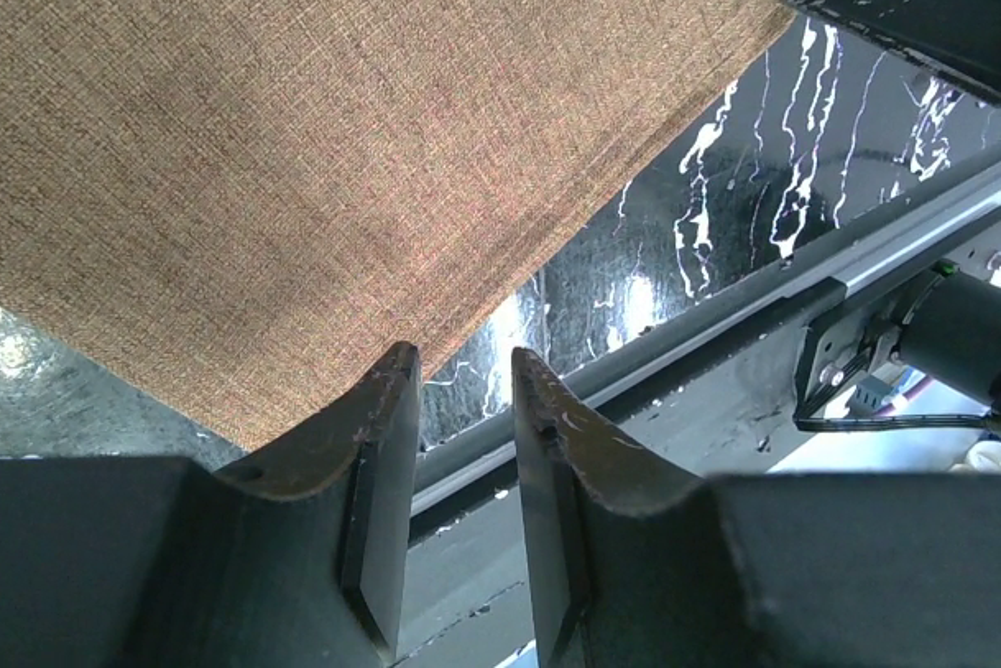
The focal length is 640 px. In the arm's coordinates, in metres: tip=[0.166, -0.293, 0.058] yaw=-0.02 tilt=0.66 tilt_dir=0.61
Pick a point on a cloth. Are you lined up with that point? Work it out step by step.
Cloth: pixel (280, 124)
Where the gripper would land, going straight down: (389, 284)
Offset right in the image ≈ -0.025 m
Offset up in the image ≈ 0.050 m
Image right, in the arm's axes = (cos(yaw), sin(yaw)) = (cos(-0.02), sin(-0.02)) = (1.000, -0.020)
Image up, in the arm's axes = (-sin(yaw), cos(yaw)) = (0.020, 1.000)
Move = offset right × image right + offset up × image up = -0.025 × (1.000, -0.020) + 0.050 × (0.020, 1.000) = (-0.024, 0.051) m
New position = tip + move = (0.166, -0.293) + (-0.024, 0.051) = (0.142, -0.242) m
Length of the move = √((-0.024)² + 0.051²) = 0.056 m
Lined up (within 0.02 m)? 0.056 ≥ 0.02, so no
